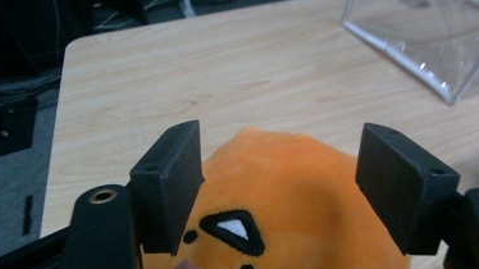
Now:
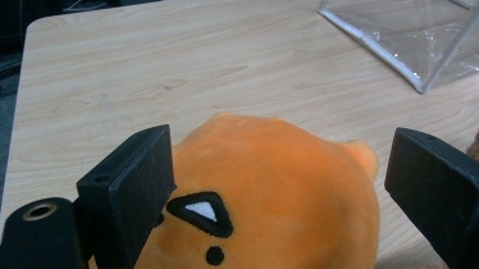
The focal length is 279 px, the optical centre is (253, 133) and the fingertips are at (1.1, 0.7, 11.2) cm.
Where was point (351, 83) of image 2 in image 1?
[376, 95]
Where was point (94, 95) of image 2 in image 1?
[125, 110]
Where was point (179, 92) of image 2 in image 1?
[205, 107]
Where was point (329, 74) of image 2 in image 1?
[353, 87]
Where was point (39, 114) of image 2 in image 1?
[75, 129]
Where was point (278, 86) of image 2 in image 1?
[302, 99]
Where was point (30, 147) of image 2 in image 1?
[67, 161]
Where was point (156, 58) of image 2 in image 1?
[183, 73]
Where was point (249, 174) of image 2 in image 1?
[278, 192]
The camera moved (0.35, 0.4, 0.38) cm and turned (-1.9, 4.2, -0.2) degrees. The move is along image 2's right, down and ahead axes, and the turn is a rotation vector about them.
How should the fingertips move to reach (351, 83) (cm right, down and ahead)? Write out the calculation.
In image 1: (376, 95)
Lens distortion: small
Corrected for the turn = (376, 95) rotated by (1.9, -4.2, 0.2) degrees = (353, 87)
Shift in y = 87 - 83 = 4 px, too small to triangulate
Depth ≈ 31.2 cm
Right of the camera = (x - centre x) * depth / focal length = (351 - 253) * 31.2 / 279 = 11.0 cm
Down from the camera = (y - centre y) * depth / focal length = (83 - 133) * 31.2 / 279 = -5.6 cm
From the fingertips = (right, down, depth) - fingertips = (11.0, -5.6, 31.2) - (1.1, 0.7, 11.2) = (9.9, -6.3, 20.0) cm
Would the fingertips close on that exact spot? no
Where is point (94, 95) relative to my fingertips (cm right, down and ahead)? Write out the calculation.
In image 1: (125, 110)
Lens distortion: small
Corrected for the turn = (125, 110) rotated by (1.9, -4.2, 0.2) degrees = (99, 99)
Shift in x = 99 - 94 = 5 px, too small to triangulate
Depth ≈ 28.2 cm
Right of the camera ≈ -16.3 cm
Down from the camera ≈ -3.9 cm
From the fingertips = (right, down, depth) - fingertips = (-16.3, -3.9, 28.2) - (1.1, 0.7, 11.2) = (-17.4, -4.6, 17.0) cm
Would the fingertips close on that exact spot? no
